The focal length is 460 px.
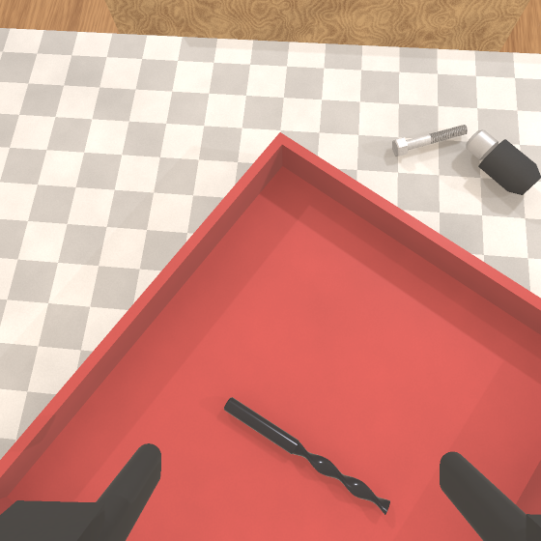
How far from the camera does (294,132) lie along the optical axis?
278mm

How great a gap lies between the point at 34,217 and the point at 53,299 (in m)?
0.05

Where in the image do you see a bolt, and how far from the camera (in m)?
(426,139), 0.265 m

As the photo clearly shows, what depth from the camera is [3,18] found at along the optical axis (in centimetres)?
125.6

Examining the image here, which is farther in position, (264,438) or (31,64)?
(31,64)

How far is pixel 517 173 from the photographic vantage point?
0.807 ft

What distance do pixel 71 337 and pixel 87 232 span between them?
60 millimetres

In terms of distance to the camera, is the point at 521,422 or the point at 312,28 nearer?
the point at 521,422

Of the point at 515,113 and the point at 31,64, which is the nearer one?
the point at 515,113

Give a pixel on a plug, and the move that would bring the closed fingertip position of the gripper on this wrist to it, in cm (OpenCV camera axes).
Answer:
(503, 162), offset (11.7, -11.7, 11.2)

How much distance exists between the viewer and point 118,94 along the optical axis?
29.1cm

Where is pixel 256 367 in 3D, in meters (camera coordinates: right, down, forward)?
(-0.007, 0.050, 0.235)

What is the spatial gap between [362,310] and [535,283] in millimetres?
94

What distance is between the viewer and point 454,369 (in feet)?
0.76

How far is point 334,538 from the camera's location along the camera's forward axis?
211 millimetres

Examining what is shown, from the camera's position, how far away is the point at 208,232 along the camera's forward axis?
23.4cm

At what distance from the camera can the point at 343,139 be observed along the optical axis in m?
0.28

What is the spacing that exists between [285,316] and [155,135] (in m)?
0.14

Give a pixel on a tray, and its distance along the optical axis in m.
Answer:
(311, 358), 0.236 m

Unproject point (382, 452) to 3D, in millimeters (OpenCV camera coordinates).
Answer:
(54, 87, 221)
